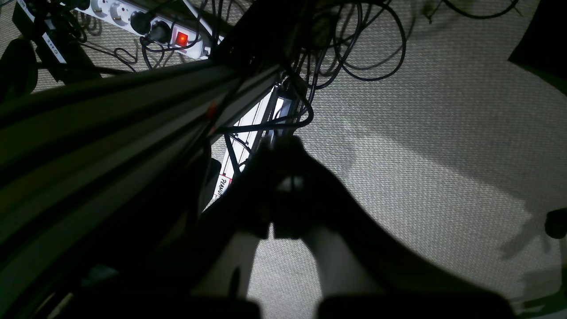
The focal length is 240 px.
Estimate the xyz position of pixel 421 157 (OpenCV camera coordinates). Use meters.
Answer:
(0.345, -0.006, 0.607)

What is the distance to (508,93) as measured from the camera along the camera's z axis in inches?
20.21

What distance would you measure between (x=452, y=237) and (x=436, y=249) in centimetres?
6.1

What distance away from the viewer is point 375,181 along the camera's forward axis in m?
0.657

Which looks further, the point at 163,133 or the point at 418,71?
the point at 418,71

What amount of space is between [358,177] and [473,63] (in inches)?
13.86

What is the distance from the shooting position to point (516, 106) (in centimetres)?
52.3

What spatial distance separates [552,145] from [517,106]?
0.137 meters

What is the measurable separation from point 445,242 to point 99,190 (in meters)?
0.845

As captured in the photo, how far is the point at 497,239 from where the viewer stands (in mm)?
672

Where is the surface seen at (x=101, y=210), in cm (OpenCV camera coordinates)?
(-9.1, 2.5, 12.0)

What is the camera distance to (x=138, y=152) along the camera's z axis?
0.132 meters

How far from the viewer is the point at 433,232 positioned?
69.7 centimetres

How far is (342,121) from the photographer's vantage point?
1.961ft

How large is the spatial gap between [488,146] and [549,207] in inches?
9.70

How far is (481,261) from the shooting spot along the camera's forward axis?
0.714m

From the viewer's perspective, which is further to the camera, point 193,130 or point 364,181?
point 364,181

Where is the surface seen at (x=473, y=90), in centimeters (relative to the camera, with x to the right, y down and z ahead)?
(41.1, -15.0, 52.2)

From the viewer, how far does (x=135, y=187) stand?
139mm

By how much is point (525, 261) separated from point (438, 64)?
64.5 cm

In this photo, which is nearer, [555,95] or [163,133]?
[163,133]
